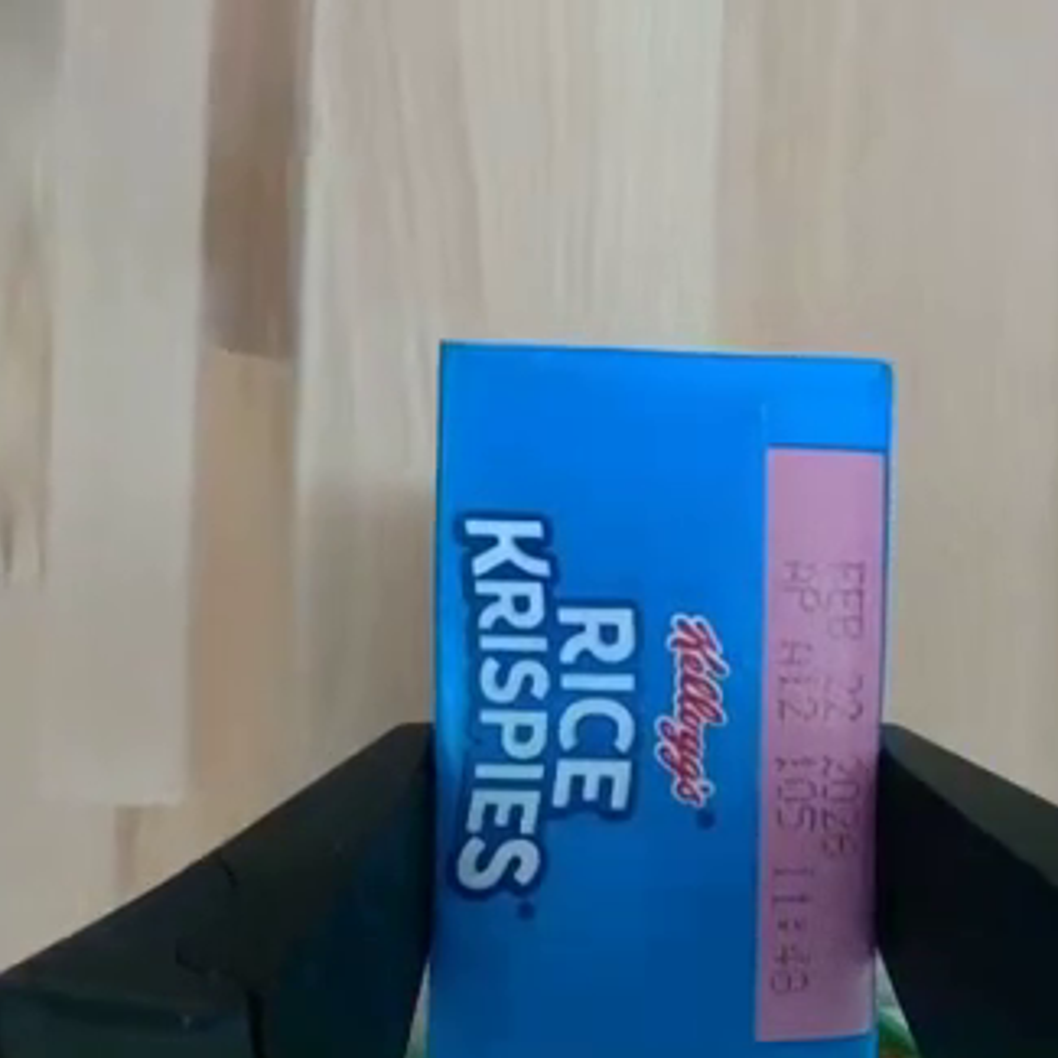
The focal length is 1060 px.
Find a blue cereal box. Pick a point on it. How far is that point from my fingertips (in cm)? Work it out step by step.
Where the fingertips would meet: at (655, 773), depth ≈ 10.9 cm
Blue cereal box: at (659, 476), depth ≈ 9.8 cm
Forward = object depth - fingertip depth = 9.8 - 10.9 = -1.1 cm
Right of the fingertips ≈ -0.1 cm
Down from the fingertips ≈ -2.9 cm
Straight-line distance = √(forward² + right² + down²) = √((-1.1)² + (-0.1)² + (-2.9)²) = 3.1 cm
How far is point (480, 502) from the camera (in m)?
0.097
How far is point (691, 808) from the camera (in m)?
0.097
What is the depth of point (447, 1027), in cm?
9.6
